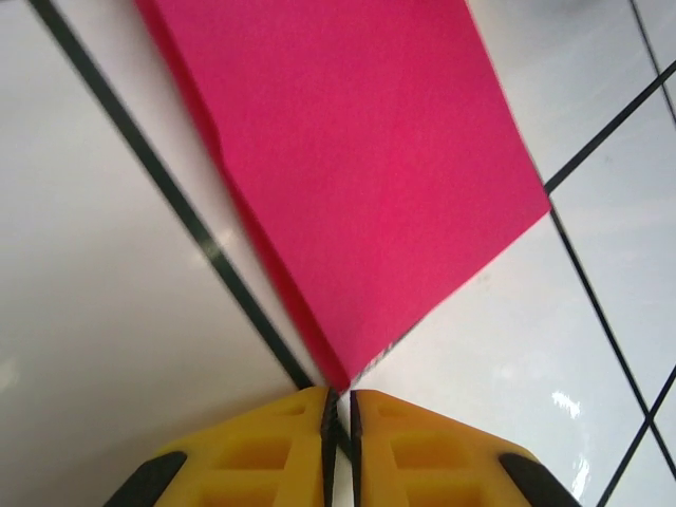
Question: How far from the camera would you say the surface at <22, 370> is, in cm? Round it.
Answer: 7

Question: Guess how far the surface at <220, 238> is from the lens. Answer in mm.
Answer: 87

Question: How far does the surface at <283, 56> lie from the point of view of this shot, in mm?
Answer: 95

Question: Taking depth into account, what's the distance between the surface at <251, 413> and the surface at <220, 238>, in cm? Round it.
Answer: 4

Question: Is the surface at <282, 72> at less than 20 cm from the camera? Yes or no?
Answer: Yes

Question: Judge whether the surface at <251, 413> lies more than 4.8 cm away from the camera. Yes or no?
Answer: Yes

